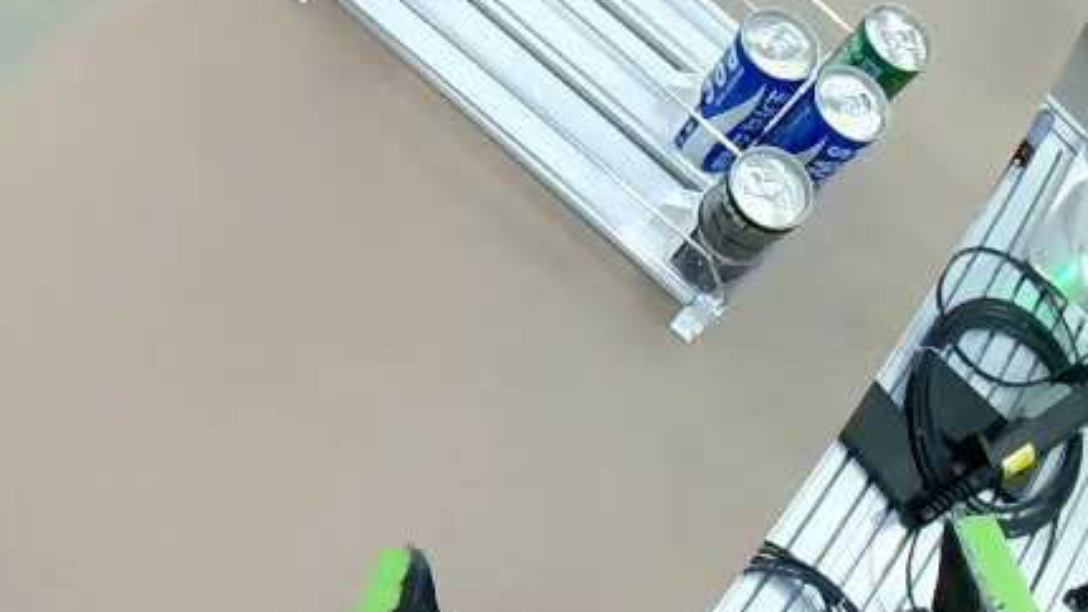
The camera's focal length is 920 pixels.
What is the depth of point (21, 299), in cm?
49.1
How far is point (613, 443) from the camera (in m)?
0.573
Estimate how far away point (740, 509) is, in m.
0.583
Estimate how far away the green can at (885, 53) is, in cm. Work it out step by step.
Actual size ~ 4.7 cm
Edges: (858, 28), (912, 78)
Size in the image = sqrt((912 - 858)**2 + (78 - 28)**2) = 74 px
Distance from the camera = focal length * actual size / size in the image = 920 * 4.7 / 74 = 58.4 cm
